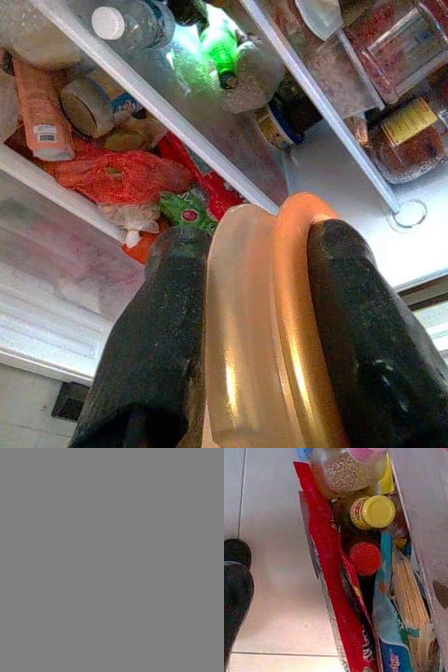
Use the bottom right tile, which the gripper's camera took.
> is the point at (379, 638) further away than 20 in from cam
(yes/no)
No
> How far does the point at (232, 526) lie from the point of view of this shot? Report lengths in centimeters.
61.5 cm
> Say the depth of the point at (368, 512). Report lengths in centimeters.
35.6 cm
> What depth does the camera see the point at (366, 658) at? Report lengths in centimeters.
35.6 cm
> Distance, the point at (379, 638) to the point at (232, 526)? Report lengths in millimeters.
380 mm
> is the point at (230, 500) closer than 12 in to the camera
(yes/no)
No
